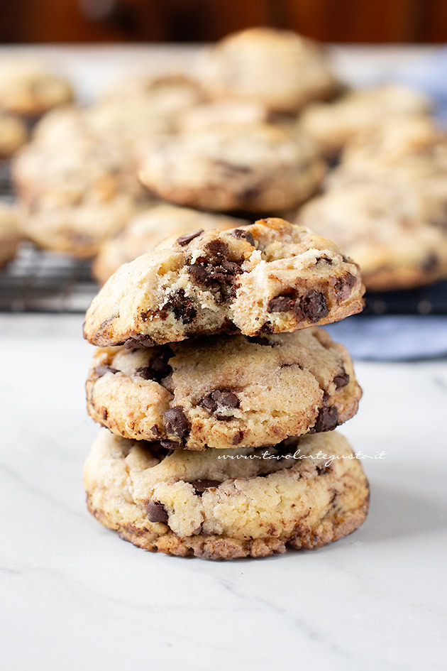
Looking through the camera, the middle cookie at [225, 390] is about 36.7 cm away.
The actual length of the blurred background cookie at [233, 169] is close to 8.0 cm.
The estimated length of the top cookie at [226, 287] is 7.3 cm.
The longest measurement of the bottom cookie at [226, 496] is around 7.9 cm.
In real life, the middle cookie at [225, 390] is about 7.5 cm long.
